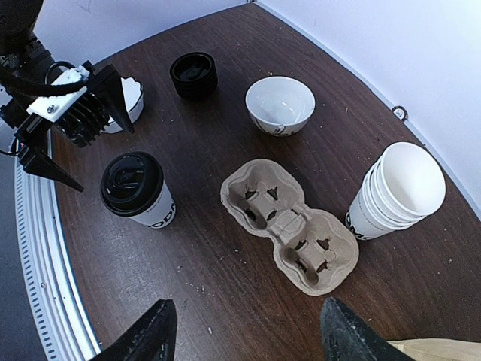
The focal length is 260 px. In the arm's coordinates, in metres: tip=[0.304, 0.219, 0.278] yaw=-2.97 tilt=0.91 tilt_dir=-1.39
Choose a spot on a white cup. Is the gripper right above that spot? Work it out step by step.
White cup: pixel (411, 183)
Where the gripper would land: (251, 308)
Offset right in the image ~ 0.184 m
Offset up in the image ~ 0.114 m
Image right, in the arm's axes = (cos(yaw), sin(yaw)) = (cos(-2.97), sin(-2.97)) = (-0.985, -0.171)
Image up, in the arm's axes = (-sin(yaw), cos(yaw)) = (0.171, -0.985)
Move = offset right * image right + offset up * image up = 0.184 * (-0.985, -0.171) + 0.114 * (0.171, -0.985) = (-0.162, -0.144) m
Target = tip + move = (0.304, 0.219) + (-0.162, -0.144) = (0.142, 0.075) m
Length of the move = sqrt((-0.162)**2 + (-0.144)**2) = 0.217 m
Lined up (within 0.02 m)? 0.217 >= 0.02, so no
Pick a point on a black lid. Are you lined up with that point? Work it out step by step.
Black lid: pixel (132, 180)
Where the gripper would land: (251, 308)
Offset right in the image ~ -0.141 m
Offset up in the image ~ 0.142 m
Image right, in the arm's axes = (cos(yaw), sin(yaw)) = (cos(-2.97), sin(-2.97)) = (-0.985, -0.171)
Image up, in the arm's axes = (-sin(yaw), cos(yaw)) = (0.171, -0.985)
Move = offset right * image right + offset up * image up = -0.141 * (-0.985, -0.171) + 0.142 * (0.171, -0.985) = (0.163, -0.116) m
Target = tip + move = (0.304, 0.219) + (0.163, -0.116) = (0.467, 0.103) m
Length of the move = sqrt(0.163**2 + (-0.116)**2) = 0.200 m
Lined up (within 0.02 m)? 0.200 >= 0.02, so no
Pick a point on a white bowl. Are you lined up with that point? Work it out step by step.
White bowl: pixel (279, 101)
Where the gripper would land: (251, 308)
Offset right in the image ~ 0.060 m
Offset up in the image ~ 0.346 m
Image right, in the arm's axes = (cos(yaw), sin(yaw)) = (cos(-2.97), sin(-2.97)) = (-0.985, -0.171)
Image up, in the arm's axes = (-sin(yaw), cos(yaw)) = (0.171, -0.985)
Move = offset right * image right + offset up * image up = 0.060 * (-0.985, -0.171) + 0.346 * (0.171, -0.985) = (0.000, -0.351) m
Target = tip + move = (0.304, 0.219) + (0.000, -0.351) = (0.304, -0.132) m
Length of the move = sqrt(0.000**2 + (-0.351)**2) = 0.351 m
Lined up (within 0.02 m)? 0.351 >= 0.02, so no
